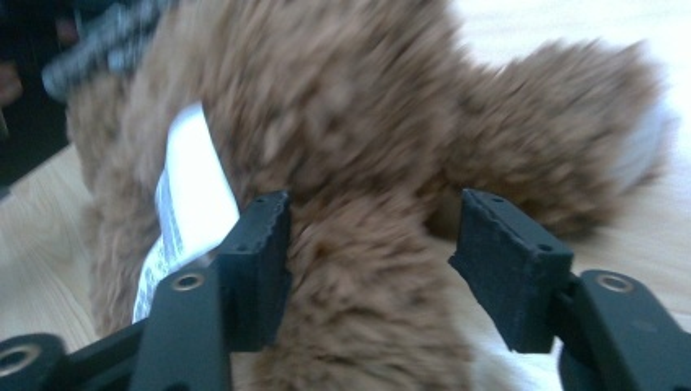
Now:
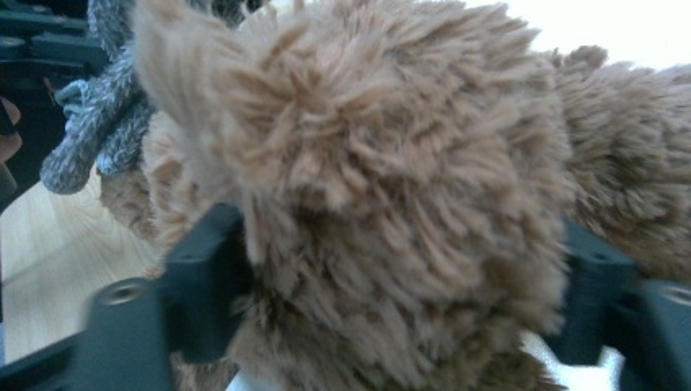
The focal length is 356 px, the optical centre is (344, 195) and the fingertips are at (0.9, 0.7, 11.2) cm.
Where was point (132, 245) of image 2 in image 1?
[79, 248]
